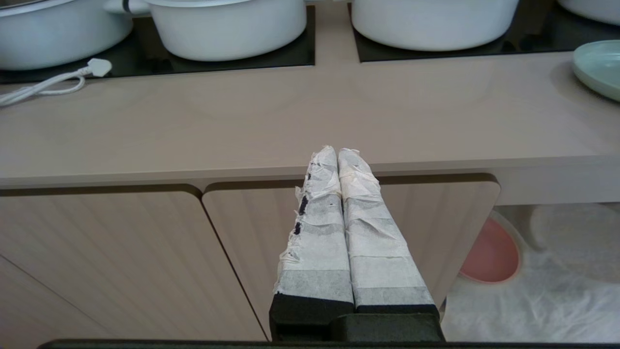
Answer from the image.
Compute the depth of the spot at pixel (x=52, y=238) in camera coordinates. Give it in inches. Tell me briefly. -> 18.9 in from the camera.
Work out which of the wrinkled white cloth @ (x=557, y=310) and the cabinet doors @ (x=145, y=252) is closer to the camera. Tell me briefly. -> Should be the cabinet doors.
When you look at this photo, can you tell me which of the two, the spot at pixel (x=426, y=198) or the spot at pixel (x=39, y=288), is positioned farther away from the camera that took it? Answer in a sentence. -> I think the spot at pixel (x=39, y=288).
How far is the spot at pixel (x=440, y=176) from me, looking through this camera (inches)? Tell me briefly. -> Close to 15.4 in.
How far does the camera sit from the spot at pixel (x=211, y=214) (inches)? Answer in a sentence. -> Its depth is about 17.0 in.
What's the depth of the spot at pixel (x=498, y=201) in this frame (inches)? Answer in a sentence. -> It's about 16.9 in away.
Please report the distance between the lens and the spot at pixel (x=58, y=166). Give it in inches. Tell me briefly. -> 15.9 in from the camera.
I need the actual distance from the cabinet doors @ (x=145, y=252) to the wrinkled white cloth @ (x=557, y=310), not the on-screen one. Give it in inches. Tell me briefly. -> Roughly 33.5 in.
